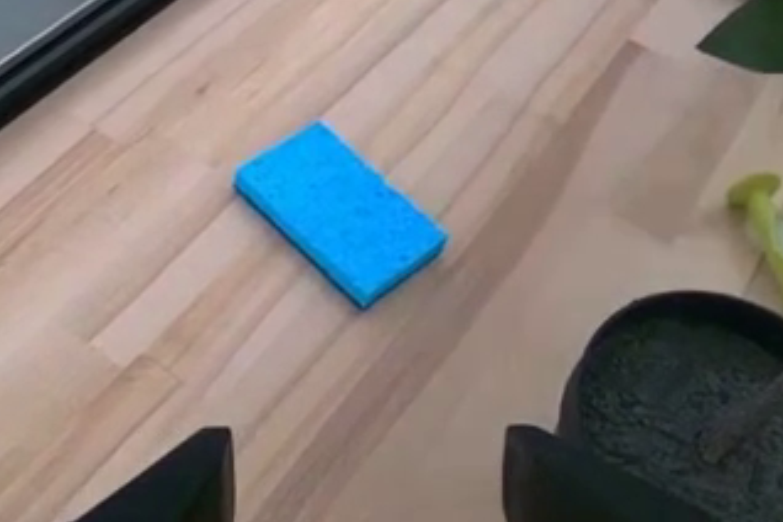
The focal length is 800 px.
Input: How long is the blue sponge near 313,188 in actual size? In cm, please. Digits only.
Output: 10.3
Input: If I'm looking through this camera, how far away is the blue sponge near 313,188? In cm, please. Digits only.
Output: 42.8
